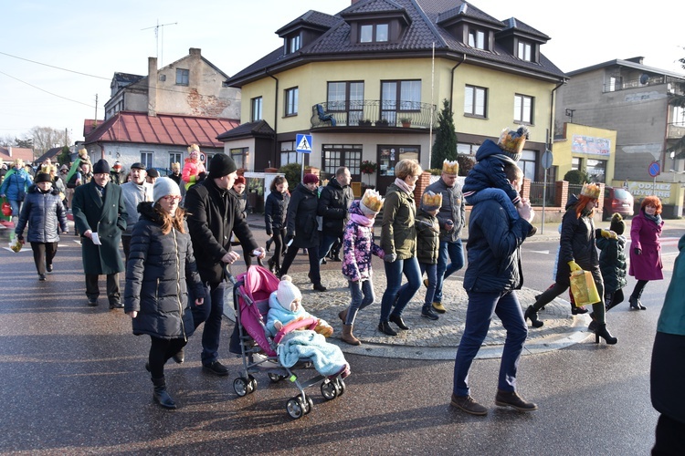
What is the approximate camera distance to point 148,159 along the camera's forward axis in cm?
3888

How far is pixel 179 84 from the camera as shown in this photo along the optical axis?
1740 inches

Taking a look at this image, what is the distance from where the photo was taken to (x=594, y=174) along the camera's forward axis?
3316 cm

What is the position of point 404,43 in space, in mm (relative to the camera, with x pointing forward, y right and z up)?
(24641, 2854, 8561)

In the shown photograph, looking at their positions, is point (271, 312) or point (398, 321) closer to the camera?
point (271, 312)

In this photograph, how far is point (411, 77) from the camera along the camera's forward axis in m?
24.7

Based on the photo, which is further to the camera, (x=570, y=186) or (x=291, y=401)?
(x=570, y=186)

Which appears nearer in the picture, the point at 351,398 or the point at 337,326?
the point at 351,398

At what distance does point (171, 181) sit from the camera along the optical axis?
14.2ft

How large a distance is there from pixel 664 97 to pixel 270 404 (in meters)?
41.4

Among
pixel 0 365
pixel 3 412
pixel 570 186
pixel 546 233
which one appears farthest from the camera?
pixel 570 186

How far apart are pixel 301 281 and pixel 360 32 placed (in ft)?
63.8

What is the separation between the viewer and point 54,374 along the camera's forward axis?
15.8ft

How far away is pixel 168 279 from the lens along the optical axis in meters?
4.24

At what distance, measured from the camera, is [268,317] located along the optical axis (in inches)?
173

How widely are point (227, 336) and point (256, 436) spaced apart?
2.58 m

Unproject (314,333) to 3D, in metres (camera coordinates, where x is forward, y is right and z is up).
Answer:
(4.38, -0.23, -0.87)

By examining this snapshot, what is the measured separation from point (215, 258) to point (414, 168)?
2.45 meters

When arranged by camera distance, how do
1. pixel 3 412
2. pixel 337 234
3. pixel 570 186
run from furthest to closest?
pixel 570 186 → pixel 337 234 → pixel 3 412

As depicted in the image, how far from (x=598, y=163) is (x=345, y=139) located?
17.8 m

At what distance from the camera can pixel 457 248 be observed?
751 cm

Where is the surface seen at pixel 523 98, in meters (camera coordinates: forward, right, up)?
(27.75, 9.45, 6.78)

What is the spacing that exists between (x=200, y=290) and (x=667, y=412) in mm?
3562
